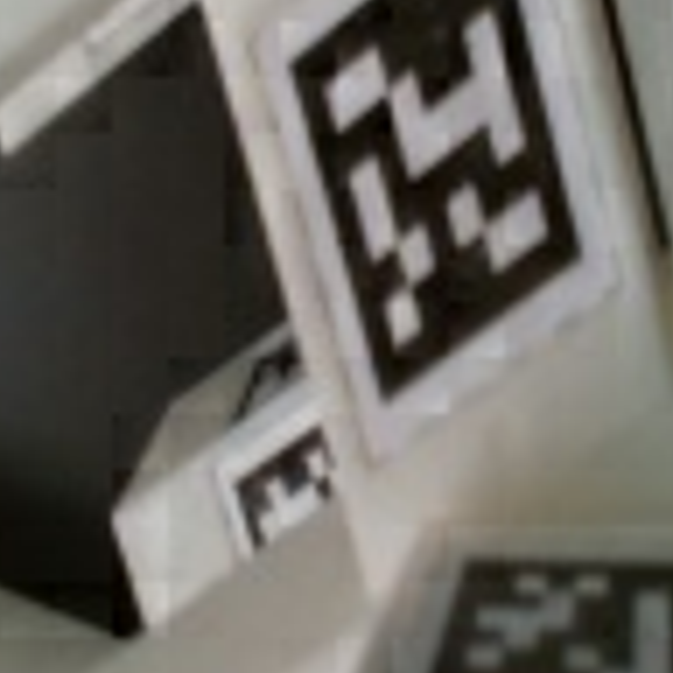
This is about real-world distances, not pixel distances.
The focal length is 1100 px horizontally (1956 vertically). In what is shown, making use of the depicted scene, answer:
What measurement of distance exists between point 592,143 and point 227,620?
1.91 inches

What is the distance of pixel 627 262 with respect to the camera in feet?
0.338

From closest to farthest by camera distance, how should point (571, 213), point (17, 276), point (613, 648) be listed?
point (613, 648) < point (571, 213) < point (17, 276)

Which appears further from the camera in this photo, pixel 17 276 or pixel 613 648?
pixel 17 276

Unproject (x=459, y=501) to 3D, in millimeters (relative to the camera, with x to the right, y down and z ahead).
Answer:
(12, 9, 109)

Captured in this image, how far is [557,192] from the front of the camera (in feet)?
0.338

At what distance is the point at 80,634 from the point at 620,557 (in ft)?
0.494

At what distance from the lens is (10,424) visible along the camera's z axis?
21.7 centimetres

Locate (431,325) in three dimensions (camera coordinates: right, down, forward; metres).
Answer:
(0.009, -0.001, 0.107)

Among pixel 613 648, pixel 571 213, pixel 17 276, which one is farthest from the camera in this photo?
pixel 17 276

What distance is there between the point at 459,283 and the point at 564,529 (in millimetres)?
17

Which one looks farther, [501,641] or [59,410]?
[59,410]

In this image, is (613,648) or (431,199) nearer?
(613,648)

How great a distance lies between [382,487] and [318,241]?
15mm

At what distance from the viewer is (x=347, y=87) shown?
10.5cm

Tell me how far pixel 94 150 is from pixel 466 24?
0.118 m

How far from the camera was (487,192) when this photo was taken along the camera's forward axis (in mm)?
104

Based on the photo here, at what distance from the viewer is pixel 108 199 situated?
0.206 meters

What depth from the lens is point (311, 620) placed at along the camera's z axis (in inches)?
4.17

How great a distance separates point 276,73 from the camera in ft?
0.346

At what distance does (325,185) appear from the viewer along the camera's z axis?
0.350 ft

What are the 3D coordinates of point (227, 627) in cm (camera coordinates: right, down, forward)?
(-1.1, 1.7, 12.0)
